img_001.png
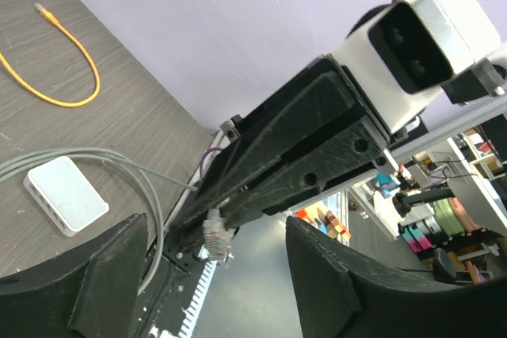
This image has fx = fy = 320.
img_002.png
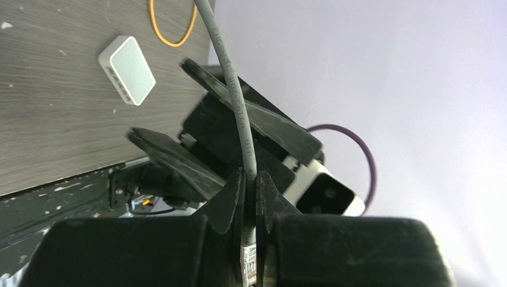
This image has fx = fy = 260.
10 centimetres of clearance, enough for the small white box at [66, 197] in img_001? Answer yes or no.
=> Yes.
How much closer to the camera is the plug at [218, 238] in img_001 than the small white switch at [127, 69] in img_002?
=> 23.8 centimetres.
